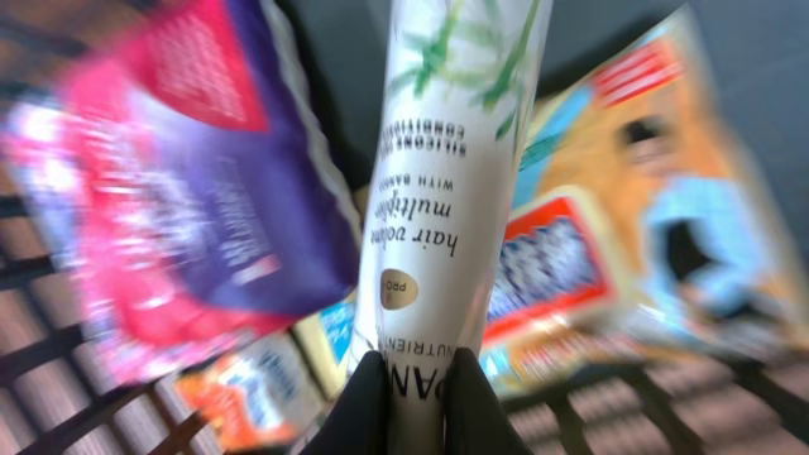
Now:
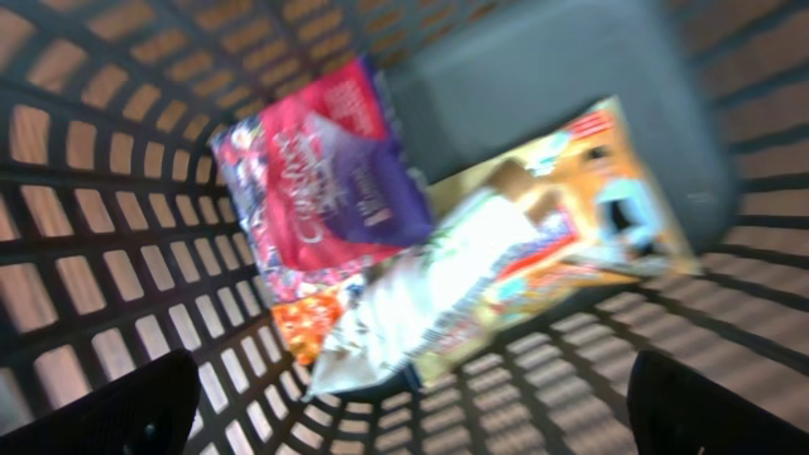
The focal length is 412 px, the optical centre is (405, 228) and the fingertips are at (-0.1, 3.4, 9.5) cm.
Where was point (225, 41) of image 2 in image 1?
out of view
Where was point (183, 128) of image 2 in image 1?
out of view
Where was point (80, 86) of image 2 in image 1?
out of view
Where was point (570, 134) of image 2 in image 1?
[597, 95]
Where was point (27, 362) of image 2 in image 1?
out of view
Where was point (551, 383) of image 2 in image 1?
out of view
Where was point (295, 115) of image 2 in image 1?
[109, 87]
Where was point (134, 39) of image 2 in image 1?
out of view
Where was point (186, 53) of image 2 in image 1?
out of view
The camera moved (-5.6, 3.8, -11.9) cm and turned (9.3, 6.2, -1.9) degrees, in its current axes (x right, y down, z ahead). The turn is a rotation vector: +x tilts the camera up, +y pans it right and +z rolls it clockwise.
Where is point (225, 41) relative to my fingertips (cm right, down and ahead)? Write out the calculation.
Same point in image 1: out of view, so can't triangulate
Estimated depth ≈ 20.7 cm
Right of the camera = (x − centre x) × depth ÷ focal length = (225 − 405) × 20.7 ÷ 412 = -9.0 cm
Down from the camera = (y − centre y) × depth ÷ focal length = (41 − 228) × 20.7 ÷ 412 = -9.4 cm
Offset = (right, down, depth) − fingertips = (-9.0, -9.4, 20.7) − (-0.1, 3.4, 9.5) = (-8.9, -12.8, 11.2) cm
Would closing now pinch that exact spot? no
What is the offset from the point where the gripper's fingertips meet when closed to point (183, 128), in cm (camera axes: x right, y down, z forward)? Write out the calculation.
Same point in image 1: out of view, so can't triangulate
Estimated depth ≈ 24.9 cm
Right of the camera = (x − centre x) × depth ÷ focal length = (183 − 405) × 24.9 ÷ 412 = -13.4 cm
Down from the camera = (y − centre y) × depth ÷ focal length = (128 − 228) × 24.9 ÷ 412 = -6.0 cm
Offset = (right, down, depth) − fingertips = (-13.4, -6.0, 24.9) − (-0.1, 3.4, 9.5) = (-13.3, -9.4, 15.4) cm
Would closing now pinch that exact spot? no
